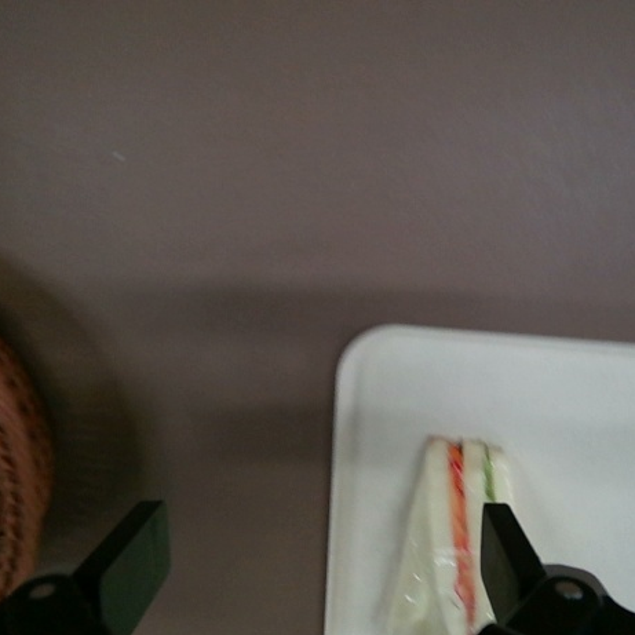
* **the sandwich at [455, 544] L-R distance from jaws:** 63 mm to the right
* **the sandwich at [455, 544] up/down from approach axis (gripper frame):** 90 mm down
